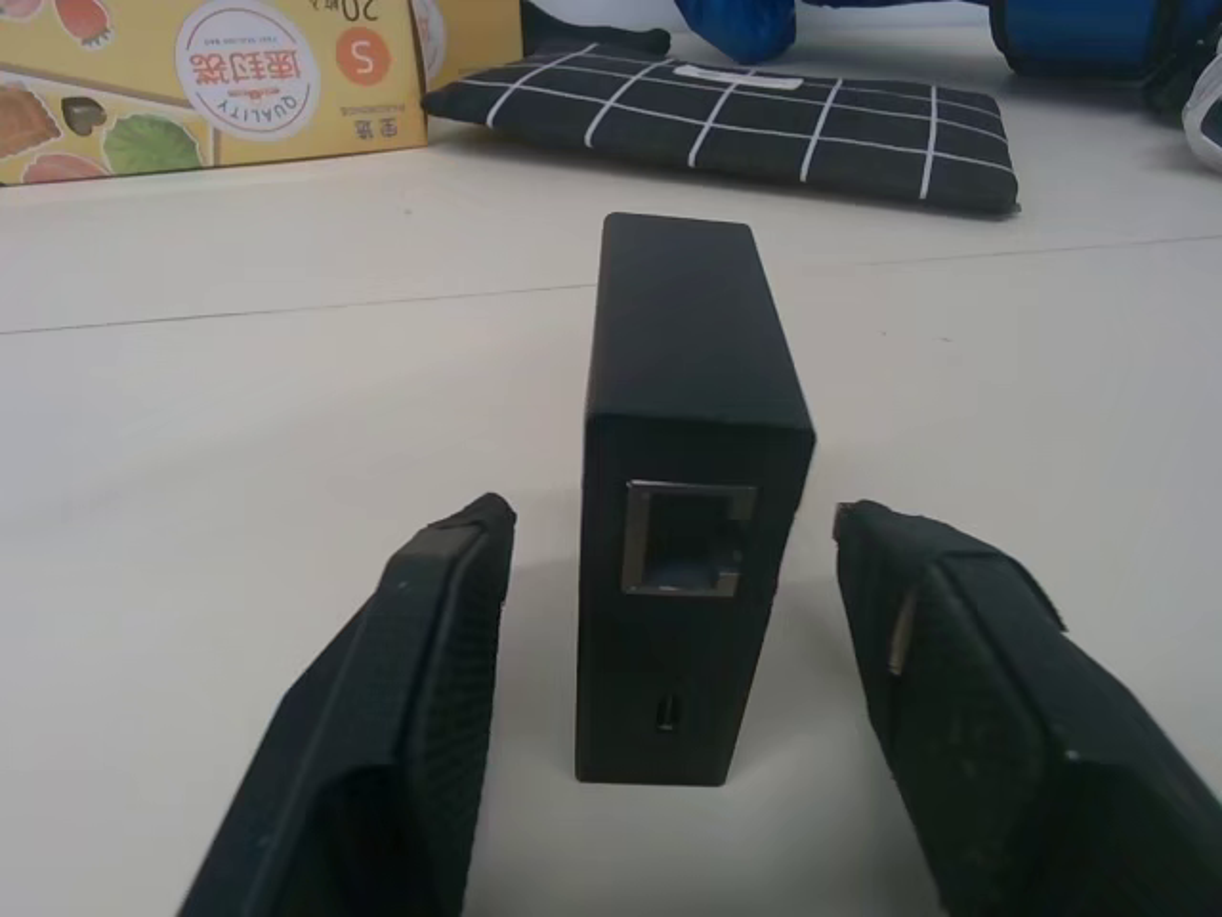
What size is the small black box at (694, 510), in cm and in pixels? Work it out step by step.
Physical size ≈ 8.2 cm
Edges: (678, 784), (713, 221)
Apparent size = √((713 - 678)² + (784 - 221)²) = 564 px
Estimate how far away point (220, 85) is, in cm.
27.0
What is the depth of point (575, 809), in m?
0.093
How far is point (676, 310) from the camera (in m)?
0.092
